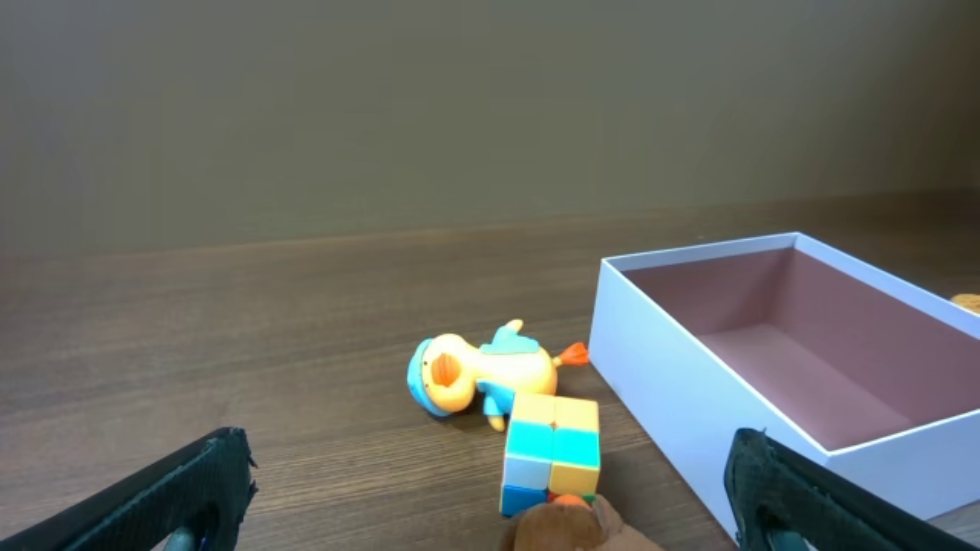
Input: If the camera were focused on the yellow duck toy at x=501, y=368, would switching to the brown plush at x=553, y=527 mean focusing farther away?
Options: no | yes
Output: no
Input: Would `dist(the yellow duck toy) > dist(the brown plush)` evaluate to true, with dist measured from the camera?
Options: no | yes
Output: yes
